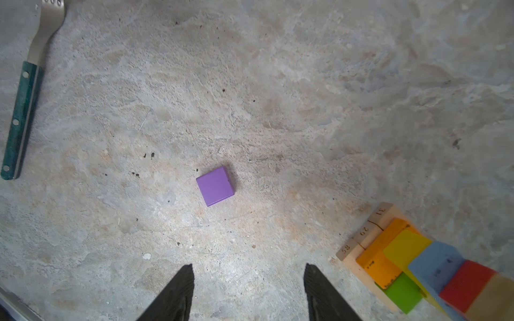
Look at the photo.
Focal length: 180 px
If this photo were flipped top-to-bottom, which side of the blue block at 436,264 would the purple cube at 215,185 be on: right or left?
left
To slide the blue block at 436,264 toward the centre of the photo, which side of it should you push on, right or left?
right
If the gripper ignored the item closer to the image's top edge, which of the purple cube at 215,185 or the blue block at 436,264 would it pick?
the blue block
